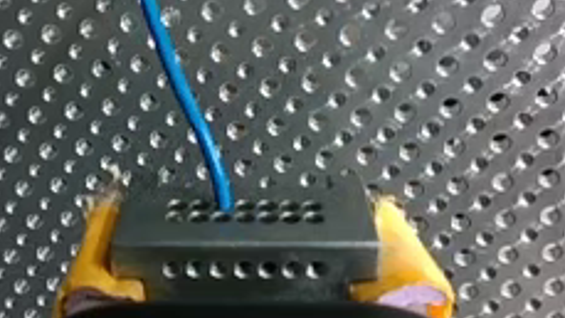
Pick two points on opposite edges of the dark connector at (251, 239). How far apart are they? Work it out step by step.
Physical size ≈ 4.1 cm
Endpoints: (112, 238), (376, 241)
Size in pixels = √((376 − 112)² + (241 − 238)²) = 264 px
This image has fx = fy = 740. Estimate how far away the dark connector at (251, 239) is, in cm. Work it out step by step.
Depth = focal length × physical size / size in pixels = 740 × 4.1 / 264 = 11.5 cm
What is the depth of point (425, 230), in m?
0.366
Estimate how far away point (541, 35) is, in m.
0.318
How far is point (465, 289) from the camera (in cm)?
37.7
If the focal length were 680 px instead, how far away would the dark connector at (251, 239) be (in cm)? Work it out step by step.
Depth = focal length × physical size / size in pixels = 680 × 4.1 / 264 = 10.6 cm
